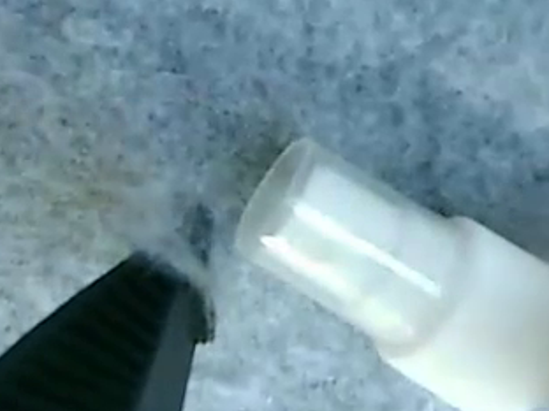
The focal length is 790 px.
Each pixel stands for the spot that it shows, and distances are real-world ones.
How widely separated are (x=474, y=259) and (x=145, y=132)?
0.047 m

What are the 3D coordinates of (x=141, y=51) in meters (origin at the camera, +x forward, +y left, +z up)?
(0.103, 0.018, 0.020)

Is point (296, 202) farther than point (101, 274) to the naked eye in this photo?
No

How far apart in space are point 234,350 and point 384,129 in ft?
0.153

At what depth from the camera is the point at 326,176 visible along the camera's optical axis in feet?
0.333

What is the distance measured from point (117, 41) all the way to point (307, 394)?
6.8cm

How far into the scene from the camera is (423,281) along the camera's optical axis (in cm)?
10.1

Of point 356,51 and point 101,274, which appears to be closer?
point 356,51

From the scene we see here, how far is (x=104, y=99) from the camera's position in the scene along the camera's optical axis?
10.8cm

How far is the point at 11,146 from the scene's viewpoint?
11.3 cm

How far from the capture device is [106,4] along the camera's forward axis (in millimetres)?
100

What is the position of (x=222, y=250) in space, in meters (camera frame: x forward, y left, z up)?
(0.121, 0.008, -0.007)

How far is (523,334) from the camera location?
102 millimetres

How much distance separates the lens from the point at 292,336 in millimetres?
130

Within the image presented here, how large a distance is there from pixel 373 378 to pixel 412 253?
4.0 cm

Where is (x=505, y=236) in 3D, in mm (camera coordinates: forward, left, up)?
(117, -33, -4)

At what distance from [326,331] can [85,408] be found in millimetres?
46

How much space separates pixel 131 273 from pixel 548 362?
2.29 inches

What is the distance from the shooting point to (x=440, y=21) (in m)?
0.100

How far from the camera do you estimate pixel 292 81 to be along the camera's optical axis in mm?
105
